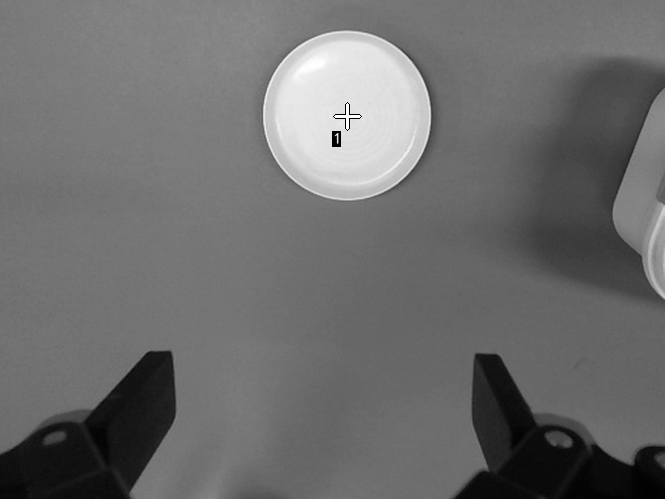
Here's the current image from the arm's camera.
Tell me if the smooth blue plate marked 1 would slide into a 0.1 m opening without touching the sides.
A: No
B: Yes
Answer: A
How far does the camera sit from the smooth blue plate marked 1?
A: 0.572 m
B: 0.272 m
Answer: A
